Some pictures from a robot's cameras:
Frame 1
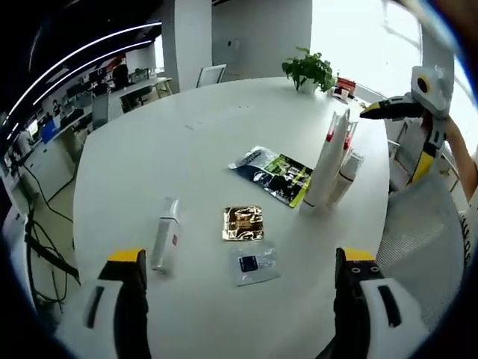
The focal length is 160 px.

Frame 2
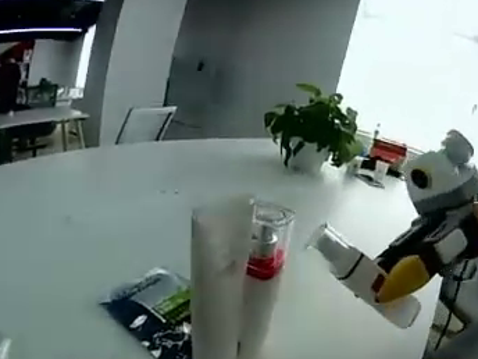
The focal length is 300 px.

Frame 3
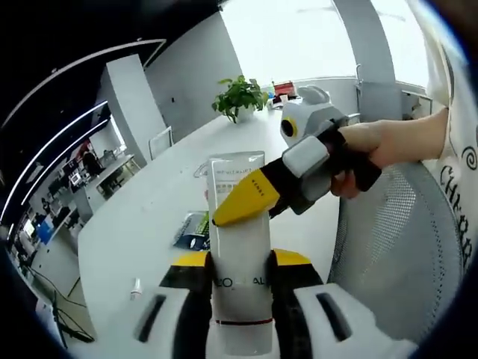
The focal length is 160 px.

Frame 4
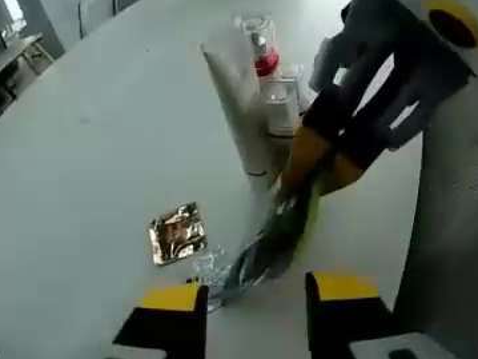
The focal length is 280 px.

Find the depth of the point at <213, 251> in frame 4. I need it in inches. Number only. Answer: 11.2
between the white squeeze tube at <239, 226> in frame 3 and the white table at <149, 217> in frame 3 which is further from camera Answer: white table
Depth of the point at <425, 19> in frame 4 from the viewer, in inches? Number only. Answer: 3.2
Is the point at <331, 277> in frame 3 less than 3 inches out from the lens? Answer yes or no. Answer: No
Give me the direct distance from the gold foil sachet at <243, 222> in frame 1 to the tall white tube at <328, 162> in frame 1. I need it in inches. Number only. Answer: 6.0
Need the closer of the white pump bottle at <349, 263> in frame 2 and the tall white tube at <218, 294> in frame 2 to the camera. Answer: tall white tube
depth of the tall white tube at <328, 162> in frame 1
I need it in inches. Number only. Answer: 6.6
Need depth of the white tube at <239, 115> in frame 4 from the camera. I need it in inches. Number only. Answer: 8.7
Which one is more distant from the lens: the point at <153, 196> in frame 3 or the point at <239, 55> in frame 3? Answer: point at <239, 55> in frame 3
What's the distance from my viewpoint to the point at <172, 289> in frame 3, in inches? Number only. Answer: 2.2
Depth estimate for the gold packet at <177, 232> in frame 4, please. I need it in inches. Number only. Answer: 12.1
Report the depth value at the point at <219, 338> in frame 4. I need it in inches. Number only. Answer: 9.1
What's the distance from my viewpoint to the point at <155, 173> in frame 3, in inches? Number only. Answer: 31.2
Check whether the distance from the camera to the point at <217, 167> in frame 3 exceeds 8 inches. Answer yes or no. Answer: No
